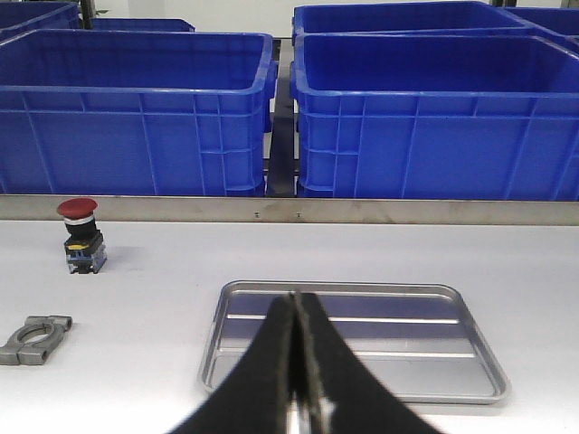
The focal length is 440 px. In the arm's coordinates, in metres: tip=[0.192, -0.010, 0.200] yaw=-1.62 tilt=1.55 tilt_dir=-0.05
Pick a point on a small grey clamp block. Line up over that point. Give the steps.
Small grey clamp block: at (21, 352)
Where the gripper would land: below the image
Error right in the image ≈ -0.216 m
Error up in the image ≈ 0.197 m
Image right, in the arm's axes = (cos(yaw), sin(yaw)) = (cos(-1.62), sin(-1.62)) = (-0.049, -0.999)
Image up, in the arm's axes = (-sin(yaw), cos(yaw)) = (0.999, -0.049)
Move = error right × image right + error up × image up = -0.216 × (-0.049, -0.999) + 0.197 × (0.999, -0.049) = (0.207, 0.206) m
Goal = tip + move = (0.192, -0.010) + (0.207, 0.206) = (0.399, 0.196) m
Distance to move = √(0.207² + 0.206²) = 0.292 m
Lined up to begin with (within 0.02 m)? 0.292 ≥ 0.02, so no
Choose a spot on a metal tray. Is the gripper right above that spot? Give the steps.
Metal tray: at (414, 334)
Where the gripper would land: below the image
Error right in the image ≈ 0.114 m
Error up in the image ≈ 0.235 m
Image right, in the arm's axes = (cos(yaw), sin(yaw)) = (cos(-1.62), sin(-1.62)) = (-0.049, -0.999)
Image up, in the arm's axes = (-sin(yaw), cos(yaw)) = (0.999, -0.049)
Move = error right × image right + error up × image up = 0.114 × (-0.049, -0.999) + 0.235 × (0.999, -0.049) = (0.229, -0.125) m
Goal = tip + move = (0.192, -0.010) + (0.229, -0.125) = (0.421, -0.135) m
Distance to move = √(0.229² + (-0.125)²) = 0.261 m
Lined up (within 0.02 m)? 0.261 ≥ 0.02, so no
